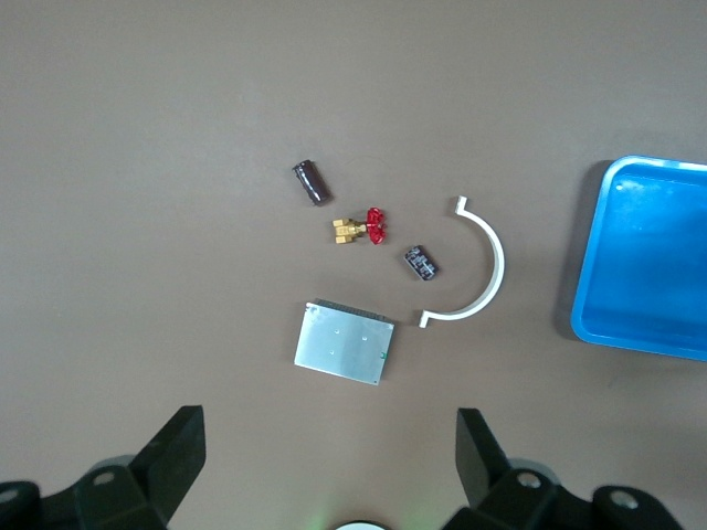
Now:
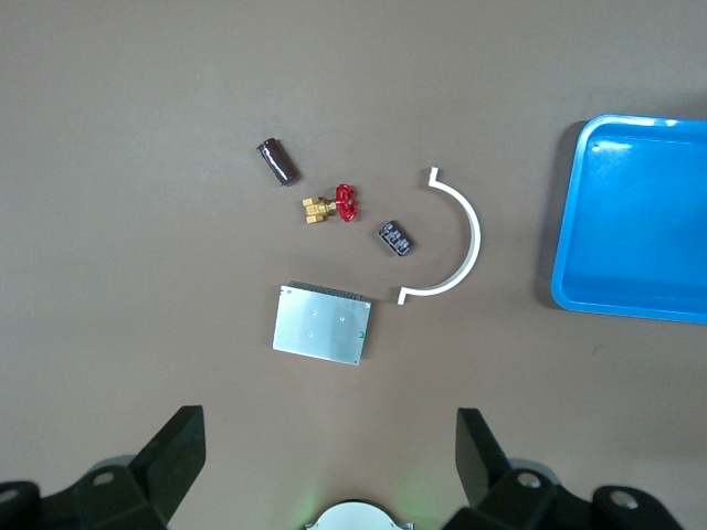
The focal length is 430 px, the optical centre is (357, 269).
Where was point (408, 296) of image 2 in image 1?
[430, 320]
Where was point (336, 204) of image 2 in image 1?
[366, 227]
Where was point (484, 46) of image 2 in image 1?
[516, 85]
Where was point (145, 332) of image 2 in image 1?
[168, 341]
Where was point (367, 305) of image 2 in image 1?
[390, 326]
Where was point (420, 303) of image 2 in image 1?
[441, 327]
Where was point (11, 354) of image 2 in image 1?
[35, 355]
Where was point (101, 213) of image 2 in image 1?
[135, 222]
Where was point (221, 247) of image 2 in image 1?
[250, 262]
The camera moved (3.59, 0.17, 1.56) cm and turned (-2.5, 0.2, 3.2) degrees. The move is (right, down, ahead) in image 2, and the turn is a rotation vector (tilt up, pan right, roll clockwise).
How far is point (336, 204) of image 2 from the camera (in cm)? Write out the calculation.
Same point in image 1: (366, 227)
Lens distortion: small
With the camera's turn undone = (366, 227) rotated by (2.5, -0.2, -3.2) degrees = (362, 208)
Parallax in x = 362 − 336 = 26 px
Pixels from centre = 362 − 357 = 5 px
Depth = (focal length × move right − pixels from centre × move ahead) ÷ parallax = (430 × 3.59 − 5 × 1.56) ÷ 26 = (1543.7 − 7.8) ÷ 26 = 1535.9 ÷ 26 = 59.1 cm
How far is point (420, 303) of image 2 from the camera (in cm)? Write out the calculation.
Same point in image 1: (441, 327)
Lens distortion: small
With the camera's turn undone = (441, 327) rotated by (2.5, -0.2, -3.2) degrees = (442, 303)
Parallax in x = 442 − 420 = 22 px
Pixels from centre = 442 − 357 = 85 px
Depth = (focal length × move right − pixels from centre × move ahead) ÷ parallax = (430 × 3.59 − 85 × 1.56) ÷ 22 = (1543.7 − 132.6) ÷ 22 = 1411.1 ÷ 22 = 64.1 cm
